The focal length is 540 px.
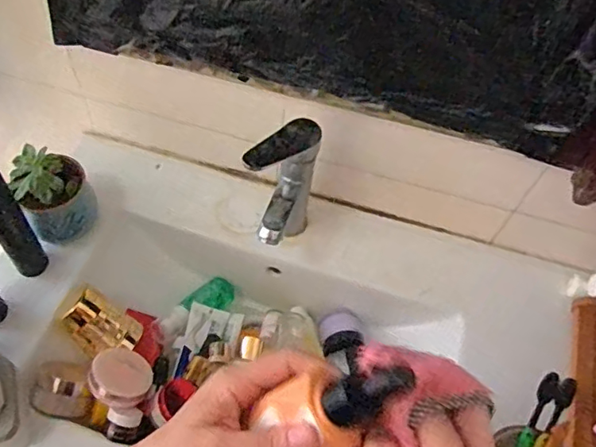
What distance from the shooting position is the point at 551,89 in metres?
0.523

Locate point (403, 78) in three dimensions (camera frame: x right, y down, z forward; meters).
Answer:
(0.104, -0.147, 0.564)

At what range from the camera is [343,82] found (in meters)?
0.588

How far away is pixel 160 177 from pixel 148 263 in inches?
5.14

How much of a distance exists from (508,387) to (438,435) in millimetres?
416

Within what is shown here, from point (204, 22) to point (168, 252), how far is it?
0.317 meters

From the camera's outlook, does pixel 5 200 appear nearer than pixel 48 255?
Yes

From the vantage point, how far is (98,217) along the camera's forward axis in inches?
27.84

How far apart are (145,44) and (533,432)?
0.579 metres

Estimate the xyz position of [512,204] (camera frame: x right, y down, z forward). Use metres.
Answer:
(0.267, -0.024, 0.721)

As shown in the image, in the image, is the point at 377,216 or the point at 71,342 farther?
the point at 377,216

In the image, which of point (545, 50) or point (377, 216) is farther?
point (377, 216)

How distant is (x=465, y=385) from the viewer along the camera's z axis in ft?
1.000

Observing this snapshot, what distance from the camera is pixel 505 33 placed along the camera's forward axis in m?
0.498

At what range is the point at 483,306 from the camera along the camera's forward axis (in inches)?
27.98

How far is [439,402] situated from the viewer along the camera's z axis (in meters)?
0.288

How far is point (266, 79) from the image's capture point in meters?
0.624

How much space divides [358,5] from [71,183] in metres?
0.391

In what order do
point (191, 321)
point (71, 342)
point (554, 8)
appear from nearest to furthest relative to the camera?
point (554, 8), point (71, 342), point (191, 321)

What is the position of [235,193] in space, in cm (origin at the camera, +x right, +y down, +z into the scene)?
(-9.1, -4.3, 75.9)

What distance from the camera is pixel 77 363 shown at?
61.5 cm

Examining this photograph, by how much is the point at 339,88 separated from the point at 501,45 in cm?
16.2

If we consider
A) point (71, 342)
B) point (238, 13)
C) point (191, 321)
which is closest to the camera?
point (238, 13)
